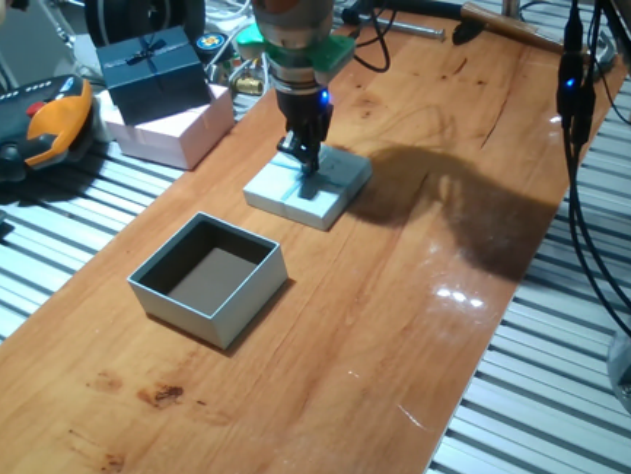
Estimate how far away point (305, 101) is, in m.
0.937
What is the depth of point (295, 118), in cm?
96.0
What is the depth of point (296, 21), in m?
0.827
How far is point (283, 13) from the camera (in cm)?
81.7
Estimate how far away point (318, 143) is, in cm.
105.3
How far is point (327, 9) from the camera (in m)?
0.840
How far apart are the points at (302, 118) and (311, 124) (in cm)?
2.9
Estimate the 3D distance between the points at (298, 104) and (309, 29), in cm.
12.4
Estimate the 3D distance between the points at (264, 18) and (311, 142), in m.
0.215
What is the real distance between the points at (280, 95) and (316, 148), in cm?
13.2
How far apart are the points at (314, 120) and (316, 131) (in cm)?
3.3
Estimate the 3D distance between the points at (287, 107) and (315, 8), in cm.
16.8
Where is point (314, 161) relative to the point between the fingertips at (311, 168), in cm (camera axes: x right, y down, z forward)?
0.4, -1.2, 0.5
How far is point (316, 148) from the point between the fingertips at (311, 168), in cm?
3.8
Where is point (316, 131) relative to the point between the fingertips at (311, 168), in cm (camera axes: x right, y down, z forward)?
1.6, -5.0, -4.6
